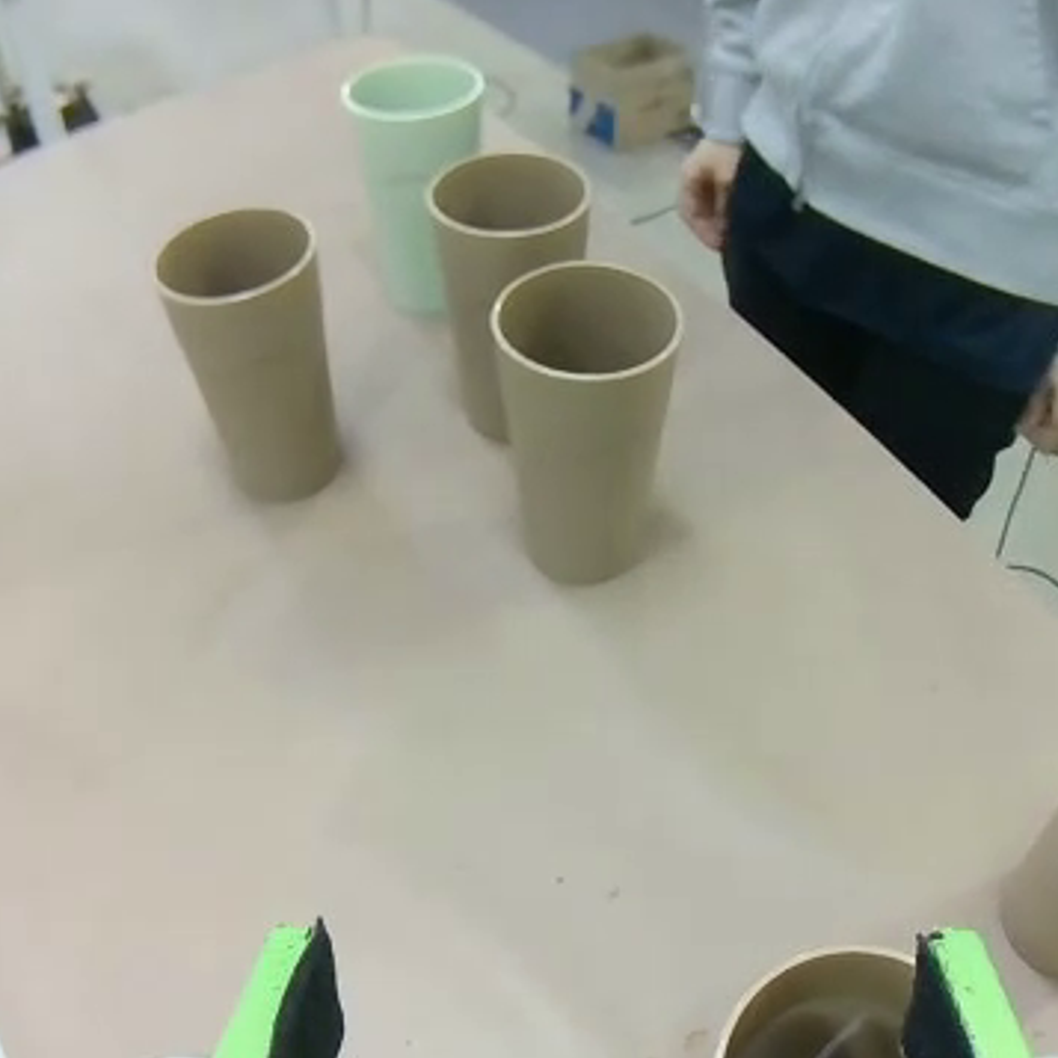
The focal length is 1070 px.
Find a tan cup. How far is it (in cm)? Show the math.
Position in the image: (585, 330)
Opposite edges: (508, 423), (662, 423)
Size in the image = 662 - 508 = 154 px
Real size ≈ 7.3 cm
Distance from the camera = focal length · real size / size in the image = 1070 · 7.3 / 154 = 50.7 cm
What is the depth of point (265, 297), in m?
0.496
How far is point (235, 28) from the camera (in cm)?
300.8
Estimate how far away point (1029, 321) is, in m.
0.721
